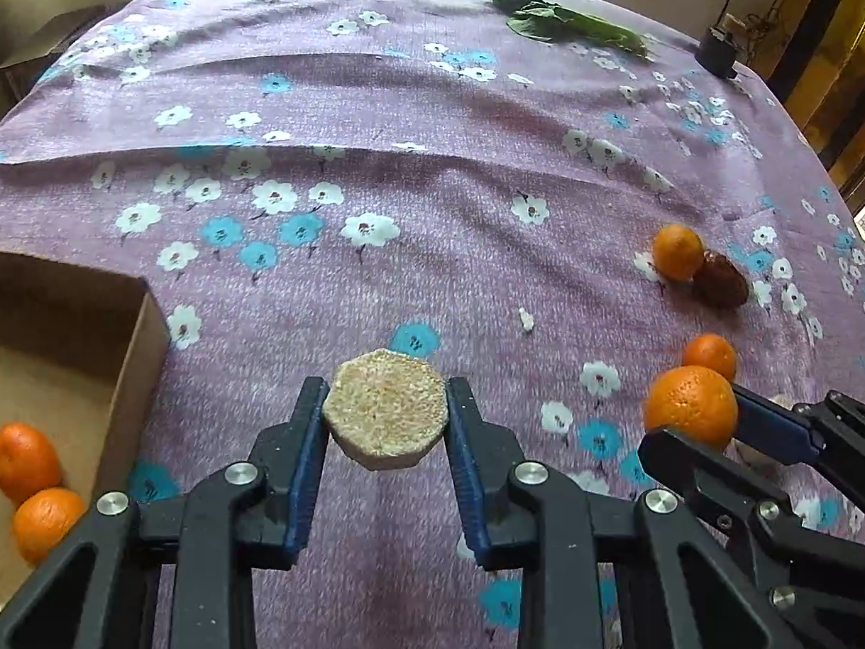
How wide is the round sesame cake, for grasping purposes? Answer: 3.0 centimetres
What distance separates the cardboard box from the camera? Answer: 14.5 centimetres
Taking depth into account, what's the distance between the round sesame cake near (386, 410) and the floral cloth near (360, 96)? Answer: 24.0 centimetres
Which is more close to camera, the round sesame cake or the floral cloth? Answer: the round sesame cake
